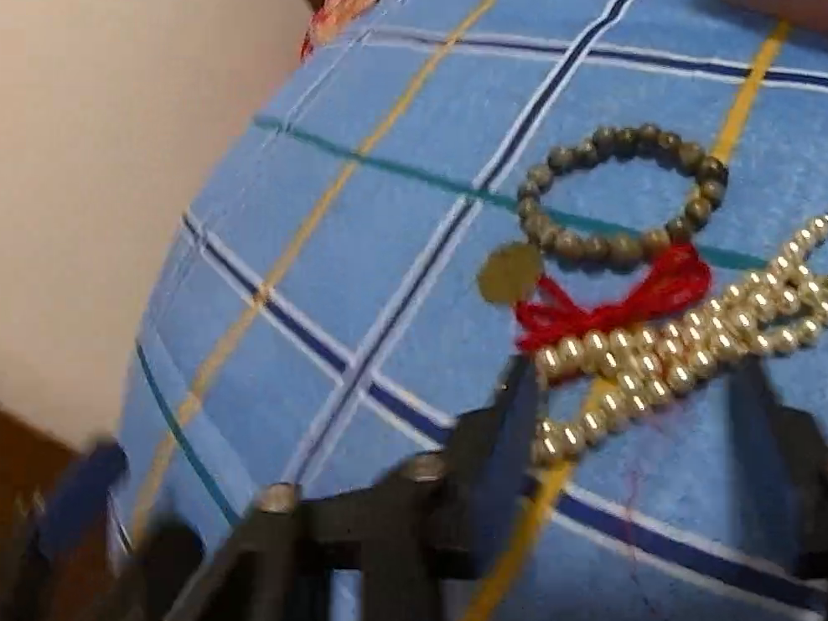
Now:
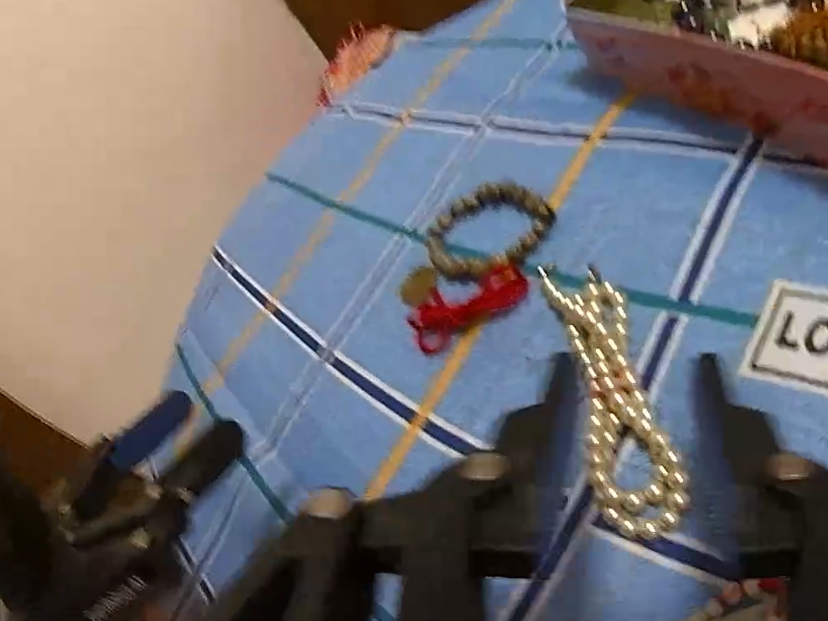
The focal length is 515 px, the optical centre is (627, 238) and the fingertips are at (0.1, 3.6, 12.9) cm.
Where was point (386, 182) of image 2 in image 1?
[435, 123]
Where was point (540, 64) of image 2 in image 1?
out of view
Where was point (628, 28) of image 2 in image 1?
out of view
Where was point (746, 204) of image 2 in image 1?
out of view
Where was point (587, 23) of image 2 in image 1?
out of view
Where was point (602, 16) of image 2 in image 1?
out of view
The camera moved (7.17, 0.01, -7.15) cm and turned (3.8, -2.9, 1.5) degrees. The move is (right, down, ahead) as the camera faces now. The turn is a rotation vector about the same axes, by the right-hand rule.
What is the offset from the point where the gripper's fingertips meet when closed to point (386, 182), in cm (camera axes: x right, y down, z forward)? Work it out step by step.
Same point in image 1: (435, 123)
Lens distortion: too large to triangulate
Depth by eye ≈ 29.1 cm
Right of the camera ≈ -14.8 cm
Down from the camera ≈ -3.4 cm
From the fingertips = (right, down, depth) - fingertips = (-14.8, -3.4, 29.1) - (0.1, 3.6, 12.9) = (-14.9, -7.0, 16.2) cm
Is that point where the fingertips would close? no
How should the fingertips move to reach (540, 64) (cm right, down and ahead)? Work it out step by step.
Same point in image 1: out of view, so can't triangulate
Depth by eye ≈ 31.2 cm
Right of the camera ≈ -5.6 cm
Down from the camera ≈ -11.1 cm
From the fingertips = (right, down, depth) - fingertips = (-5.6, -11.1, 31.2) - (0.1, 3.6, 12.9) = (-5.7, -14.7, 18.3) cm
Is that point where the fingertips would close? no
